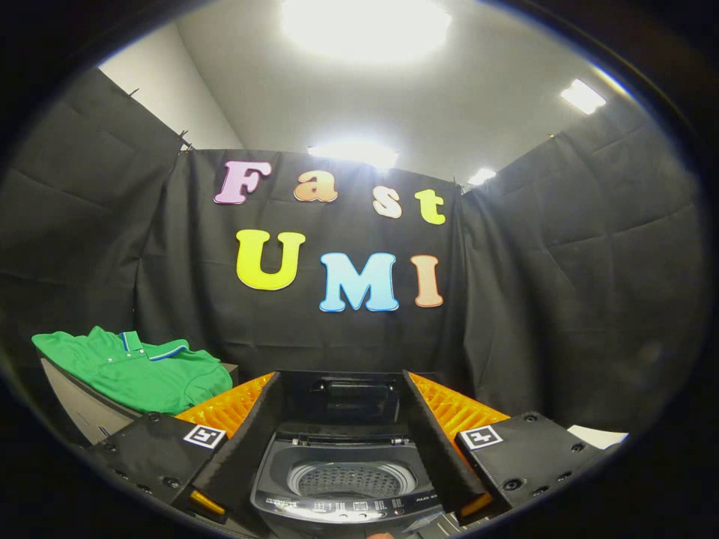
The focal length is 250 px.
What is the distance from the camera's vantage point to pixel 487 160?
2567 millimetres

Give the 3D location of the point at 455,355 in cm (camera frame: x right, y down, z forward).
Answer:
(49.0, 49.1, 109.6)

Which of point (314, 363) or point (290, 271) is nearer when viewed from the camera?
point (314, 363)

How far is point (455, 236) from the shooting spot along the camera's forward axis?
135.6 cm

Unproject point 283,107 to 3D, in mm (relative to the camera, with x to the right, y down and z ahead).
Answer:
(-759, -1966, 1929)

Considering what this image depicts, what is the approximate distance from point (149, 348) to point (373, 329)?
0.905 meters

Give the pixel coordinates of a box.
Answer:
[79, 408]

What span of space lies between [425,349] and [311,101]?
8.656ft

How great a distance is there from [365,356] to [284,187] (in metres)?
1.078

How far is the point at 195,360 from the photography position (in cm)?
37.1

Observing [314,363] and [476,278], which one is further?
[476,278]

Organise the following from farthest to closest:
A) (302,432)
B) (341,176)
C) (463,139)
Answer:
(463,139) > (341,176) > (302,432)

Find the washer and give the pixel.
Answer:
(345, 486)

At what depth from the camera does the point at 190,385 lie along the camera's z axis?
274 mm

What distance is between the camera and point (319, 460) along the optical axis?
38.3 centimetres

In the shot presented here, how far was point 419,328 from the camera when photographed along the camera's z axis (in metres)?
1.137

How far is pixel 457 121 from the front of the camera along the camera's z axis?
200.4 centimetres

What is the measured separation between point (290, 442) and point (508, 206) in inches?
57.28

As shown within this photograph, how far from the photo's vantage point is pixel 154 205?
0.858m
